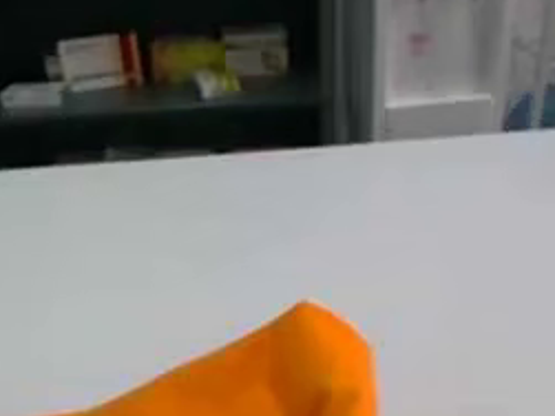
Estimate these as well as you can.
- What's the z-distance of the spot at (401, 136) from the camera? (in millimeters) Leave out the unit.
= 1639
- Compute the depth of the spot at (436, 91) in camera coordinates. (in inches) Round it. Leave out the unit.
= 63
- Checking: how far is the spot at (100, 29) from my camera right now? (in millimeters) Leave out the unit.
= 1792
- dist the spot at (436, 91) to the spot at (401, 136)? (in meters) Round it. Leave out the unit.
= 0.12
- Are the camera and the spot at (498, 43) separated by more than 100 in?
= No
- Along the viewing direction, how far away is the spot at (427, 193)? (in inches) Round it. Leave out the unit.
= 21
